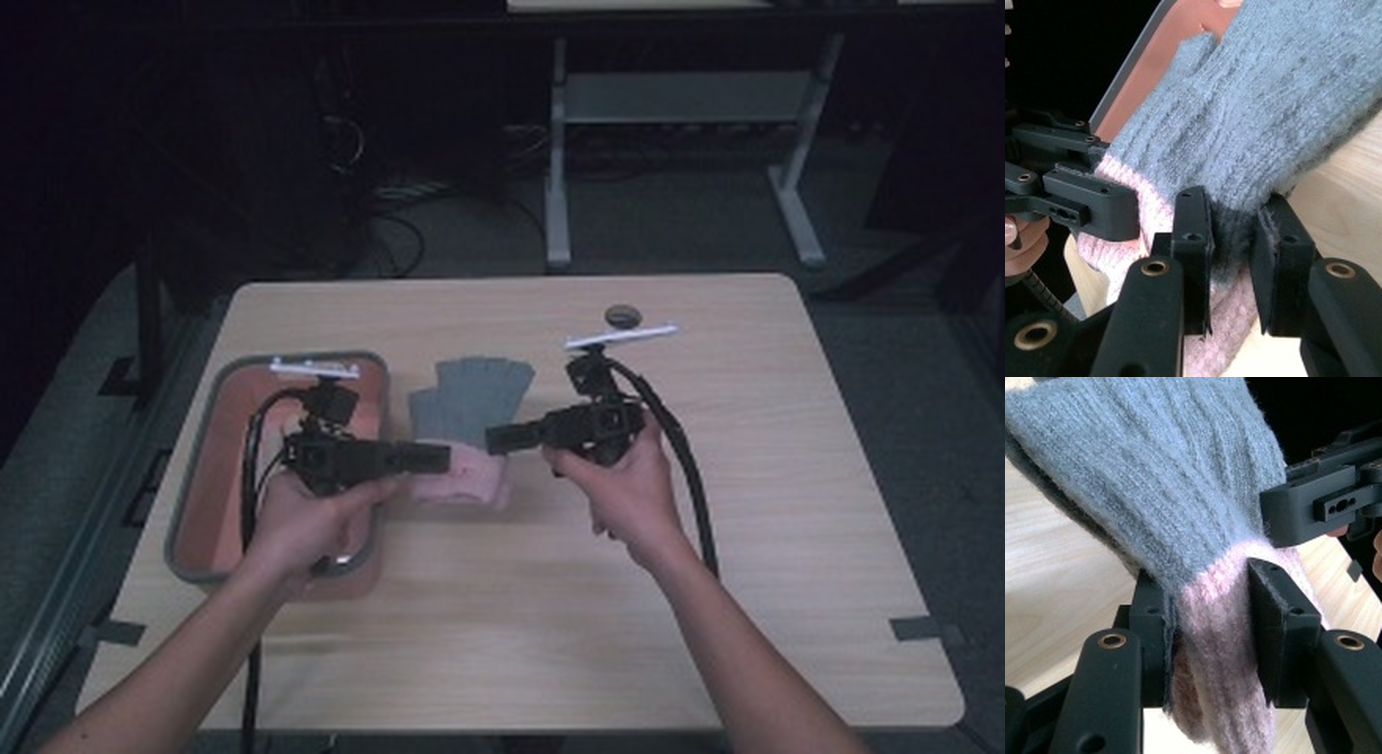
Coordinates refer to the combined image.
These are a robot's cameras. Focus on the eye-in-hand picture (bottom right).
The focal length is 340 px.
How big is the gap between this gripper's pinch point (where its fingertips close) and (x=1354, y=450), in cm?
11.3

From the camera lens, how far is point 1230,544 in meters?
0.101

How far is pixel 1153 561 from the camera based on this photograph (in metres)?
0.090

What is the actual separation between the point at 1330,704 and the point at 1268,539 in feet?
0.230

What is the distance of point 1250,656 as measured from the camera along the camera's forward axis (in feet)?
0.314

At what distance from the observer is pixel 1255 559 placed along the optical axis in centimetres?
10.4

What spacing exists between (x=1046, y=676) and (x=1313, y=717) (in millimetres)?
172

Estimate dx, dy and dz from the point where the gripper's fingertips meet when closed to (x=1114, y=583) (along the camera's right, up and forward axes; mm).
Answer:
(-65, -6, 141)

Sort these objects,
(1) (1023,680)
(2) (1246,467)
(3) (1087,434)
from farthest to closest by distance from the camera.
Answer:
(1) (1023,680), (2) (1246,467), (3) (1087,434)

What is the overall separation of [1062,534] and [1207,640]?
0.188m

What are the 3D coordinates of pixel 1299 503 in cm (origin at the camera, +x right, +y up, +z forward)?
(4.0, 2.3, 13.1)

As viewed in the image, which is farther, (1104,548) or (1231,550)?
(1104,548)

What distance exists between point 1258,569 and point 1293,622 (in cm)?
2.5

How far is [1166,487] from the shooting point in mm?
94

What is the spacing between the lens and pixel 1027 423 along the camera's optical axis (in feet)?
0.264

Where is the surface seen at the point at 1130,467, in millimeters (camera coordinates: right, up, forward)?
(-17, 26, 91)

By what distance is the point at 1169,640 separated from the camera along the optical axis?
88mm

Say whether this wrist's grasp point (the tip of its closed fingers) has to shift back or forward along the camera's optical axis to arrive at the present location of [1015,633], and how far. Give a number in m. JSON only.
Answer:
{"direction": "forward", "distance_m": 0.083}

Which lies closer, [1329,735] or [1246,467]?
[1329,735]

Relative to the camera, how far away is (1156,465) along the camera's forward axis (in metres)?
0.095

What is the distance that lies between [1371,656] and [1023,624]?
19.3 cm

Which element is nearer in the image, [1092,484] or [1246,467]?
[1092,484]

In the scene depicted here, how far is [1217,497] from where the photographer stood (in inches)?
4.31

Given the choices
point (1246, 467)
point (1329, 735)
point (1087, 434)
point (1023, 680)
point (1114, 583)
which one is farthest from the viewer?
point (1114, 583)

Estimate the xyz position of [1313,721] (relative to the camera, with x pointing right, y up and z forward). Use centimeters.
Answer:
(2.5, -3.3, 7.2)

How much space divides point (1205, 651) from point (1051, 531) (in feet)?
0.619

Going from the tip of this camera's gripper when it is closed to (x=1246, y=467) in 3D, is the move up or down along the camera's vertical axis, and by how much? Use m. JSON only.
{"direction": "up", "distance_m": 0.043}
